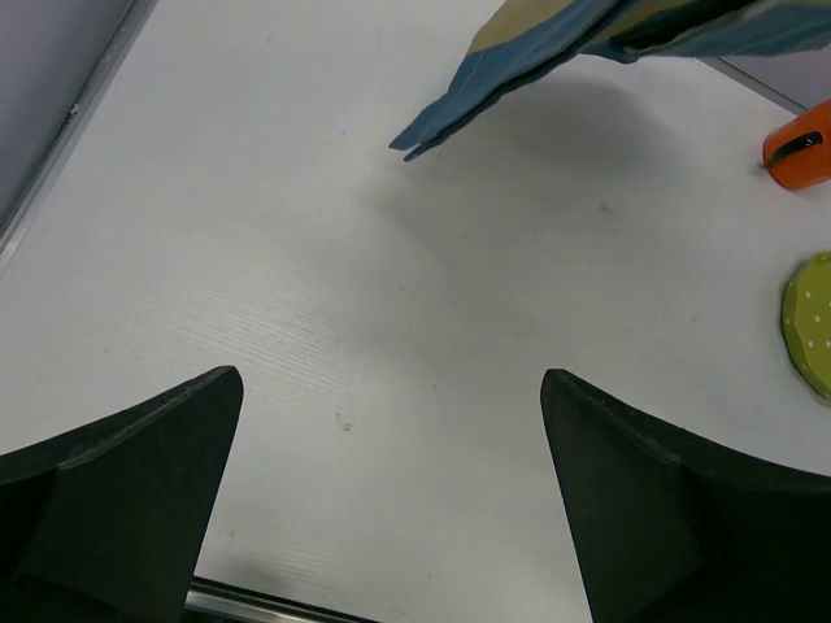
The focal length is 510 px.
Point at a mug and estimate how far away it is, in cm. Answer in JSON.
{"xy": [797, 149], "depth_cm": 57.9}
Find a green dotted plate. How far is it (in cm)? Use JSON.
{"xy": [806, 304], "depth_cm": 57.5}
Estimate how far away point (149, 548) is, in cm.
9.8
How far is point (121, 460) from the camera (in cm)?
8.8
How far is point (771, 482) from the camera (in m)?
0.064
